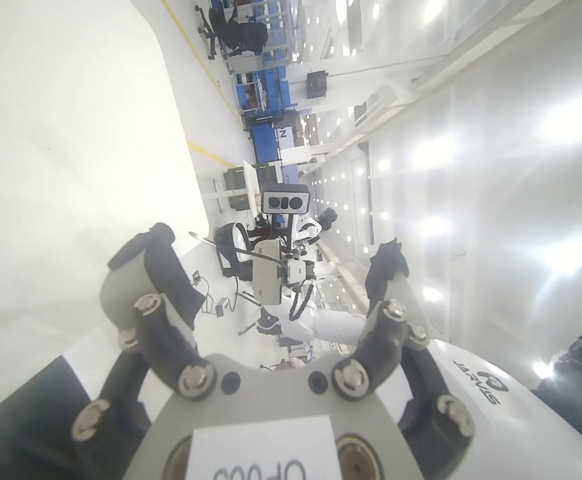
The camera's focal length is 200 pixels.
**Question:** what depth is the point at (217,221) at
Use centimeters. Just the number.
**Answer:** 279

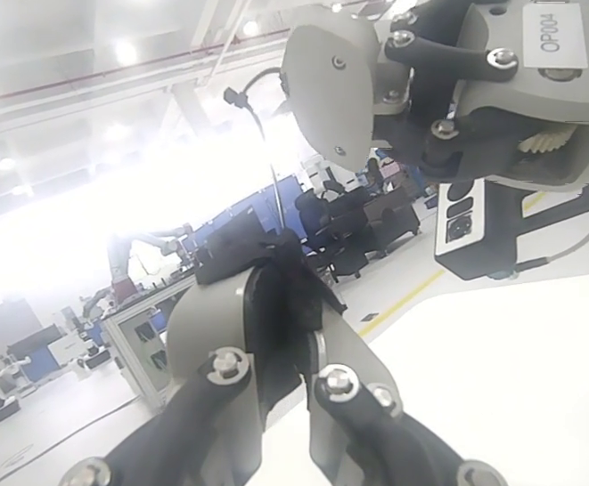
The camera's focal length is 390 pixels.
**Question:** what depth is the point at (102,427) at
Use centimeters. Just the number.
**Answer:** 363

